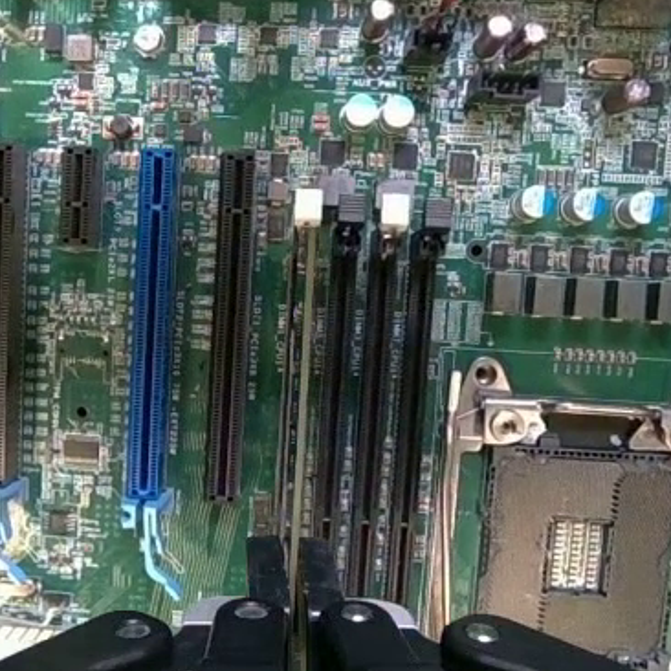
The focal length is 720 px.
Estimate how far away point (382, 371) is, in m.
0.185
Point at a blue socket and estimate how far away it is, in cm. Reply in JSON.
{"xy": [154, 327], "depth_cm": 18.5}
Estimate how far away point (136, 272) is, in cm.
18.5
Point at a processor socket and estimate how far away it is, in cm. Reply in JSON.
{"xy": [580, 550], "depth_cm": 18.9}
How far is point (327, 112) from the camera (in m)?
0.184
